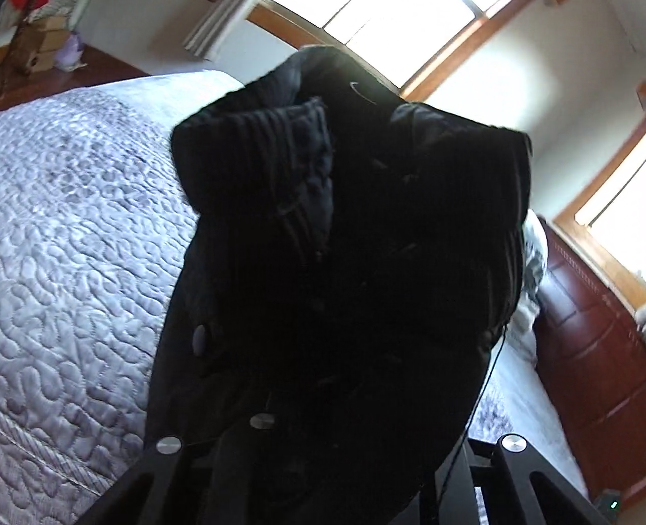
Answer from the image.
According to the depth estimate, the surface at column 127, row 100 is 58.3 centimeters from the camera.
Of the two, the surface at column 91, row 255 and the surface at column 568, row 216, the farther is the surface at column 568, row 216.
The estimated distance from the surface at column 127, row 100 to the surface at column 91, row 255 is 55.8 centimeters.
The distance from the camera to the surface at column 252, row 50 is 162.0 centimeters.
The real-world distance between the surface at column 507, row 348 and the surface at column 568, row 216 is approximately 146.1 centimeters.
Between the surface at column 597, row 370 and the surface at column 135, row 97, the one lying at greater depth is the surface at column 597, row 370.
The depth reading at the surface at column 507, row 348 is 106.3 centimeters.
